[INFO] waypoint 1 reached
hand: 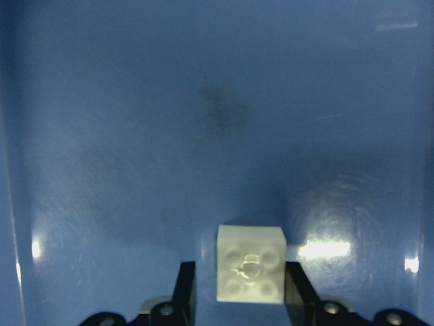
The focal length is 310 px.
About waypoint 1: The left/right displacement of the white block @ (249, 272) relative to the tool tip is 0.2 cm right.
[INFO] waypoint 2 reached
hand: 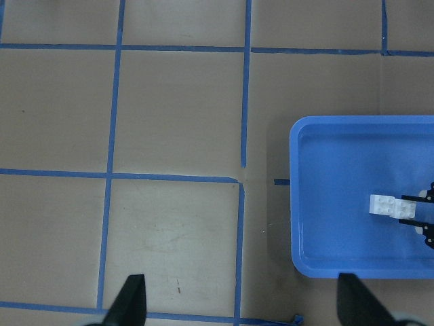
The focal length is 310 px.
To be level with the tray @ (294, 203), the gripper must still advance 35.2 cm.
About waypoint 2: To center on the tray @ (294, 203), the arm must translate right.
